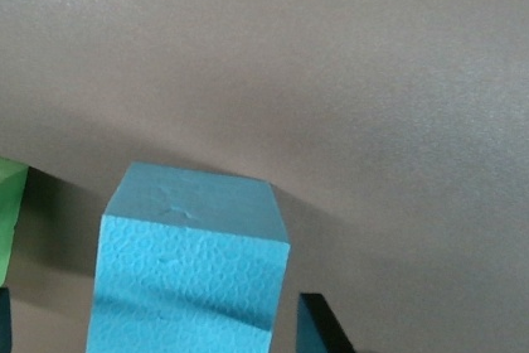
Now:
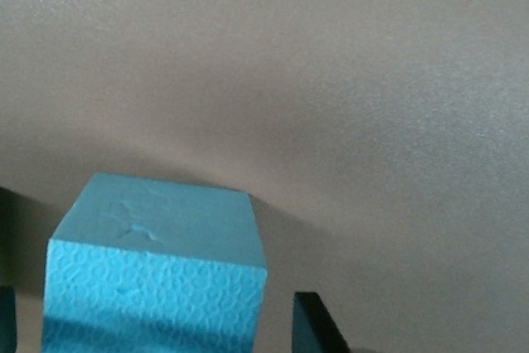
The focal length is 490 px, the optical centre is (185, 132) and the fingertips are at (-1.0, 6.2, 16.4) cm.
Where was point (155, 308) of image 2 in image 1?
[192, 276]
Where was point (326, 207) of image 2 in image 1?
[339, 196]
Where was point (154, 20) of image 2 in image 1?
[188, 26]
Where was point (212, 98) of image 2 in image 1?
[238, 97]
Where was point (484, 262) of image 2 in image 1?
[483, 249]
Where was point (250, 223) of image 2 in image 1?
[272, 207]
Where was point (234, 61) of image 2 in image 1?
[259, 63]
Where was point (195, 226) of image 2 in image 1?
[225, 208]
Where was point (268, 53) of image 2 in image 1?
[290, 57]
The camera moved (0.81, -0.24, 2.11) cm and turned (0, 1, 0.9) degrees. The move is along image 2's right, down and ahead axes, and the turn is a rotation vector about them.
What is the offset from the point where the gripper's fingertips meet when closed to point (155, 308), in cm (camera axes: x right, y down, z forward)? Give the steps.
Same point in image 1: (192, 276)
Lens distortion: small
With the camera's turn undone = (192, 276) rotated by (0, -1, -0.9) degrees = (186, 276)
Shift in y = 276 − 308 = -32 px
Pixels from centre = 276 − 132 = 144 px
Depth = (focal length × move down − pixels from centre × move ahead) ÷ shift = (490 × (-0.24) − 144 × 2.11) ÷ (-32) = (-117.6 − 303.84) ÷ (-32) = -421.44 ÷ (-32) = 13.2 cm
Right of the camera = (x − centre x) × depth ÷ focal length = (155 − 185) × 13.2 ÷ 490 = -0.8 cm
Down from the camera = (y − centre y) × depth ÷ focal length = (308 − 132) × 13.2 ÷ 490 = 4.7 cm
Offset = (right, down, depth) − fingertips = (-0.8, 4.7, 13.2) − (-1.0, 6.2, 16.4) = (0.2, -1.5, -3.2) cm
Is that point where the fingertips would close? maybe
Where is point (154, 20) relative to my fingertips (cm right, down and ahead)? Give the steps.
Same point in image 1: (188, 26)
Lens distortion: small
With the camera's turn undone = (188, 26) rotated by (0, -1, -0.9) degrees = (178, 26)
Shift in x = 178 − 154 = 24 px
Pixels from centre = 178 − 185 = -7 px
Depth = (focal length × move right − pixels from centre × move ahead) ÷ shift = (490 × 0.81 − (-7) × 2.11) ÷ 24 = (396.9 − (-14.77)) ÷ 24 = 411.67 ÷ 24 = 17.2 cm
Right of the camera = (x − centre x) × depth ÷ focal length = (154 − 185) × 17.2 ÷ 490 = -1.1 cm
Down from the camera = (y − centre y) × depth ÷ focal length = (20 − 132) × 17.2 ÷ 490 = -3.9 cm
Offset = (right, down, depth) − fingertips = (-1.1, -3.9, 17.2) − (-1.0, 6.2, 16.4) = (-0.1, -10.1, 0.8) cm
Is that point where the fingertips would close? no
